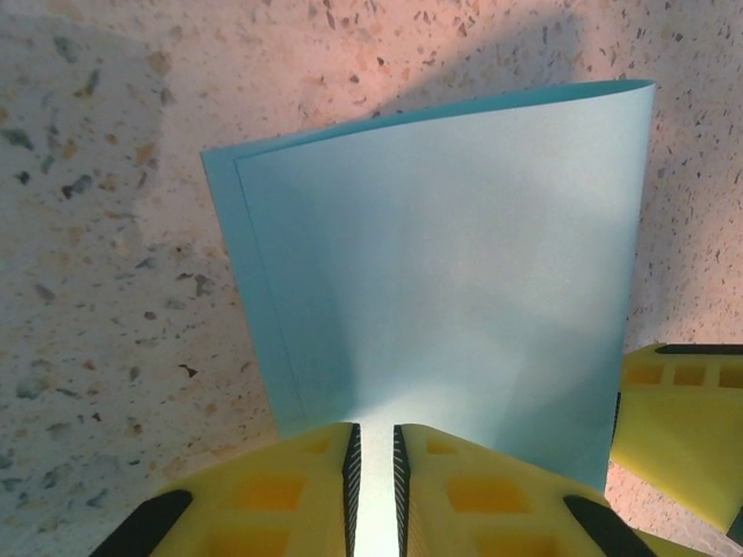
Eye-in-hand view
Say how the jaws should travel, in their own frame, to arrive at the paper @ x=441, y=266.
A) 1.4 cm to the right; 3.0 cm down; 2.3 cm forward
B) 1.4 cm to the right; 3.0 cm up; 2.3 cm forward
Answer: B
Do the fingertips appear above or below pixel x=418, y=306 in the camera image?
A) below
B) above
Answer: A
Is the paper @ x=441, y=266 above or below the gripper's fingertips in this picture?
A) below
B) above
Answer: B
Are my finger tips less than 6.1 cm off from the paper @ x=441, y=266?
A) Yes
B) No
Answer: A
